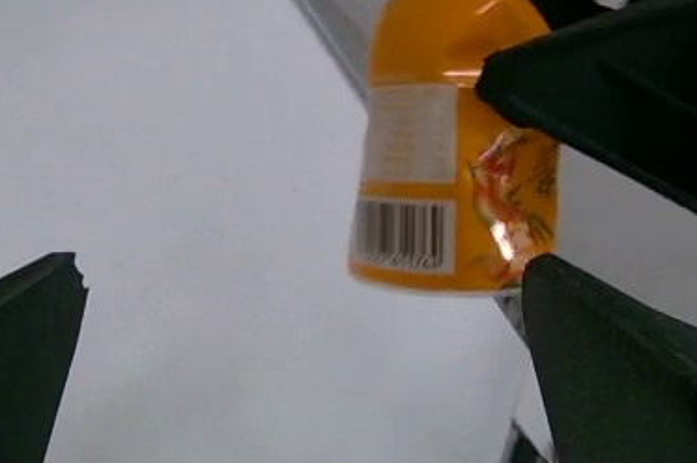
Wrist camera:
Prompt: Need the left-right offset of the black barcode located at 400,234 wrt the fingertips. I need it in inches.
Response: 1.0in right.

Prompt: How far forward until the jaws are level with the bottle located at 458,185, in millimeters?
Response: About 43mm.

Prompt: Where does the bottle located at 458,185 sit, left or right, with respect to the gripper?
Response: Right.

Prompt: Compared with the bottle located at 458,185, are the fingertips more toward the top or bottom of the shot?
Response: Bottom.

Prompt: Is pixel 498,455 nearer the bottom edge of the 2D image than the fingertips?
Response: Yes.

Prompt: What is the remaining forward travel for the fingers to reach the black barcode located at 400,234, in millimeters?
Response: About 35mm.

